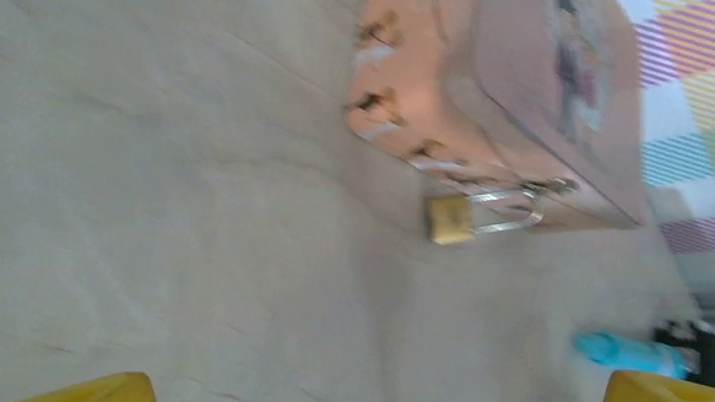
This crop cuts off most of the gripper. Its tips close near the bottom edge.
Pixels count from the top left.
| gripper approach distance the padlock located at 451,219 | 203 mm |
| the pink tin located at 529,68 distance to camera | 253 mm |
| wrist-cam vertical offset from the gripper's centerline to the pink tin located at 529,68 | up by 32 mm |
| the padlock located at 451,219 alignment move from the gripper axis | right by 48 mm / down by 63 mm |
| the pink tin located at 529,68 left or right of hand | right |
